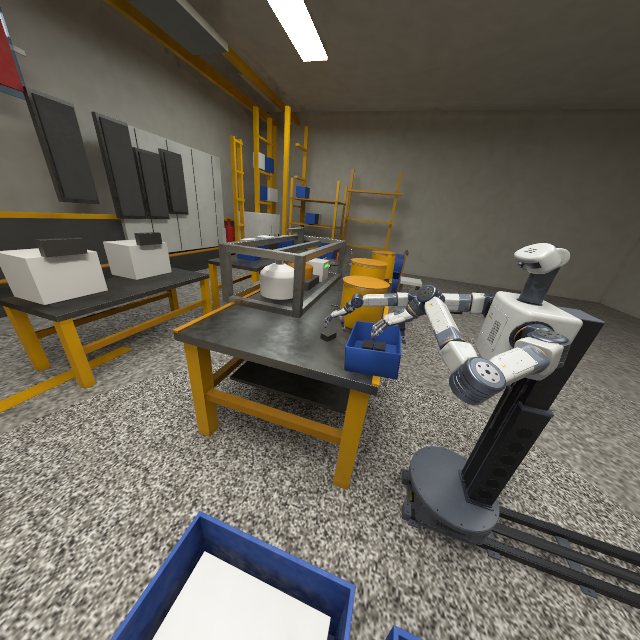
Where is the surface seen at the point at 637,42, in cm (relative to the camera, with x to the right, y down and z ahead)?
(485.0, -423.9, 357.0)

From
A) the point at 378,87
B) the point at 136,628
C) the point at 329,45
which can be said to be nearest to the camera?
the point at 136,628

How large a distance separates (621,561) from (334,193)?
862.4 centimetres

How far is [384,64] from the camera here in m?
4.656

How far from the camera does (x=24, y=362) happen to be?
2.270 metres

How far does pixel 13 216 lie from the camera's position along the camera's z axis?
114.00 inches

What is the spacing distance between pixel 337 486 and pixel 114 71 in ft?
22.171

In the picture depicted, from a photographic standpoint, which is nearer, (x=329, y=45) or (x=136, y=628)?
(x=136, y=628)

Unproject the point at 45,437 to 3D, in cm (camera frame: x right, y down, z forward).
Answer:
(-189.1, 80.9, 161.0)

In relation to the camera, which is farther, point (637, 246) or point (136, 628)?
point (637, 246)

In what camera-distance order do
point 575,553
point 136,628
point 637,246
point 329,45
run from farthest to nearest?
point 637,246 → point 329,45 → point 575,553 → point 136,628

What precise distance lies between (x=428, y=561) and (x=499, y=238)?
827.4 cm

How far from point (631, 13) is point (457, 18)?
2192 millimetres

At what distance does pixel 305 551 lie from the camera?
1193mm

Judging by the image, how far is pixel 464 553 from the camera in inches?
49.02

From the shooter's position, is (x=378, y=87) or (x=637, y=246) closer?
(x=378, y=87)

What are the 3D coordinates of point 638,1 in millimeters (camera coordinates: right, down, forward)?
(4050, -4050, 2972)

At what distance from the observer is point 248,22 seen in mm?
3946

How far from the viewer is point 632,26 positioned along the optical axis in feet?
10.887

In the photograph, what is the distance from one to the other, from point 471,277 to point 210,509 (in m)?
8.608

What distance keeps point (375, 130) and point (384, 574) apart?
353.00 inches

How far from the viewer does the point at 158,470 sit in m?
1.483

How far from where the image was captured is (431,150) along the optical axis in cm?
663.3
